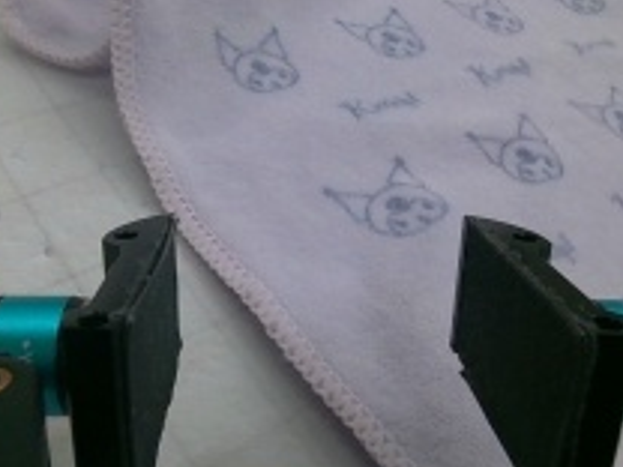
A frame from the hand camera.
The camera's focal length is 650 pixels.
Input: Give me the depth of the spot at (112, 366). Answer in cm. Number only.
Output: 6.9
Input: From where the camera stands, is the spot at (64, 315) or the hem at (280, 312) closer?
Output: spot at (64, 315)
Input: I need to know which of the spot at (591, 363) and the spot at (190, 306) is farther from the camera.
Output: spot at (190, 306)
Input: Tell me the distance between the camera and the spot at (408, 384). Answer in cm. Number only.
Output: 11.7
